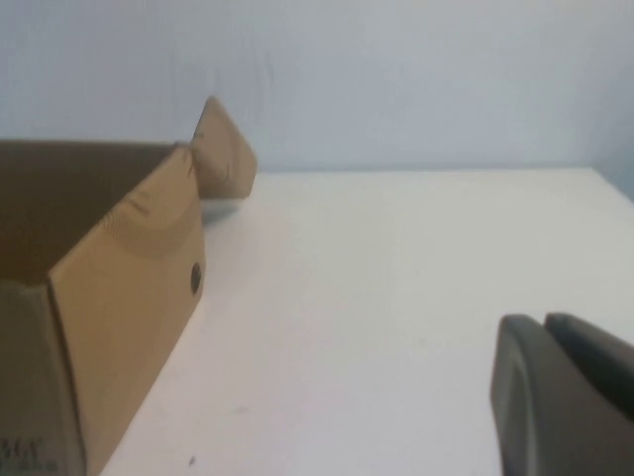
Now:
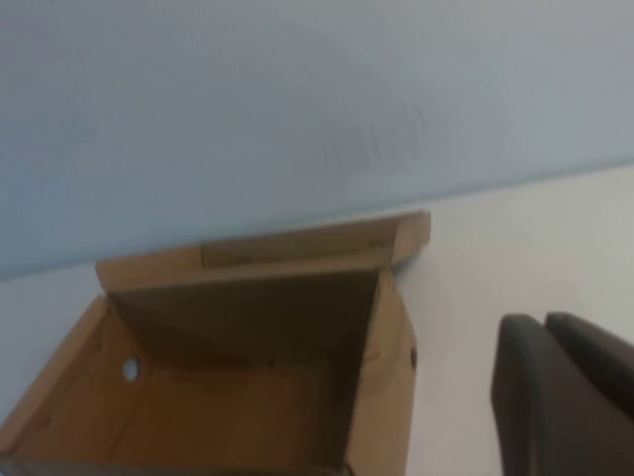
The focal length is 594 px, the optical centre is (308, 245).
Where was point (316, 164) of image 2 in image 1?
[142, 101]
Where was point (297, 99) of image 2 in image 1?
[133, 15]
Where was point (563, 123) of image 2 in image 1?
[397, 110]
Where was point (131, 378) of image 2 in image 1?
out of view
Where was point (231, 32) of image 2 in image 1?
out of view
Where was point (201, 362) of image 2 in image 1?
out of view
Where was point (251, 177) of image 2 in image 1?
[63, 101]
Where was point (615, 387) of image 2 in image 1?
on the gripper
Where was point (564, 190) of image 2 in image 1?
[389, 177]
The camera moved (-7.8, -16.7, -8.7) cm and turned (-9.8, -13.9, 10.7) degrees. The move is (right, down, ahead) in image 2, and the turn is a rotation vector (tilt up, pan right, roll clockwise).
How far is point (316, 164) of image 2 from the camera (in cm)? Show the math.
In image 1: (142, 101)
Lens distortion: small
Without the rotation = (142, 101) rotated by (9.8, 13.9, -10.7) degrees = (252, 18)
Shift in y = 18 - 164 = -146 px
Pixels from centre = 18 - 245 = -227 px
Depth = (focal length * move down - pixels from centre * move ahead) / shift = (594 * (-16.7) - (-227) * (-8.7)) / (-146) = (-9919.8 - 1974.9) / (-146) = -11894.7 / (-146) = 81.5 cm
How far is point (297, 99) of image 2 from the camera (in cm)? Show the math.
In image 1: (133, 15)
Lens distortion: small
Without the rotation = (133, 15) rotated by (9.8, 13.9, -10.7) degrees = (224, -70)
Shift in y = -70 - 99 = -169 px
Pixels from centre = -70 - 245 = -315 px
Depth = (focal length * move down - pixels from centre * move ahead) / shift = (594 * (-16.7) - (-315) * (-8.7)) / (-169) = (-9919.8 - 2740.5) / (-169) = -12660.3 / (-169) = 74.9 cm
